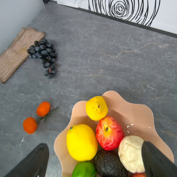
Q1. Which one is more distant from the lens: the peach fruit bowl at x=137, y=105 or the beige pear at x=129, y=153?
A1. The peach fruit bowl

Q2. What's the grasp width for the red apple at x=108, y=134?
A2. ~62 mm

